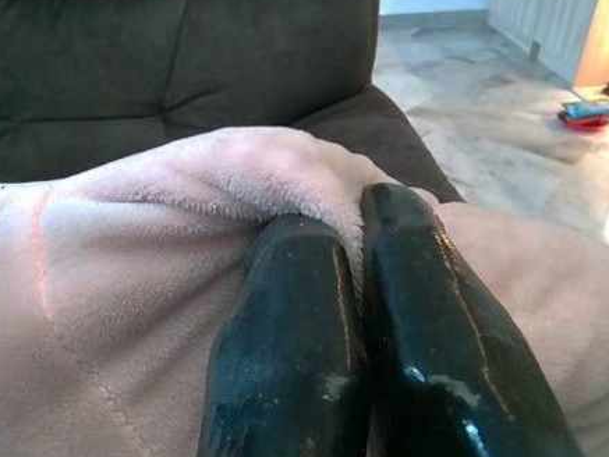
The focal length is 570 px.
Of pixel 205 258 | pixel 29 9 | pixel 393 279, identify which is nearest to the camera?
pixel 393 279

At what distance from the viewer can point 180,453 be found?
9.1 cm

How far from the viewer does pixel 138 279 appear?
9.2cm

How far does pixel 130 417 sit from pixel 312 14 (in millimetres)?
817

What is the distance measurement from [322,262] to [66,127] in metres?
0.860

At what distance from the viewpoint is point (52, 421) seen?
88mm

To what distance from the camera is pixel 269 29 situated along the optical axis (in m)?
0.820

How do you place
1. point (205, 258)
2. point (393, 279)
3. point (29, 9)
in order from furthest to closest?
point (29, 9)
point (205, 258)
point (393, 279)

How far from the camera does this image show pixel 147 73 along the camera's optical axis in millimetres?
822

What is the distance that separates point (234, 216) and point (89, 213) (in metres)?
0.027

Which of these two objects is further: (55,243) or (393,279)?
(55,243)

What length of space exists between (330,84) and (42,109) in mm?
447

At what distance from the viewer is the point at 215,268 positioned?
9.4cm

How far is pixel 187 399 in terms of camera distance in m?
0.092

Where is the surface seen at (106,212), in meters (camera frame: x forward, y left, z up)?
(0.096, 0.035, 0.003)

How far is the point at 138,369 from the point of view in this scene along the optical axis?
0.300 feet

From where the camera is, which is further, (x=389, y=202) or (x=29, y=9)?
(x=29, y=9)

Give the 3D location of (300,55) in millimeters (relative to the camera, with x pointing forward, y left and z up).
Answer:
(833, 9, 261)

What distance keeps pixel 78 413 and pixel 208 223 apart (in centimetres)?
3.8

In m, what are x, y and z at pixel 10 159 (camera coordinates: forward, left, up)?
(0.838, 0.465, 0.110)

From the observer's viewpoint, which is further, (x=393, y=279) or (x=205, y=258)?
(x=205, y=258)

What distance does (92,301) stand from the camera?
3.56 inches
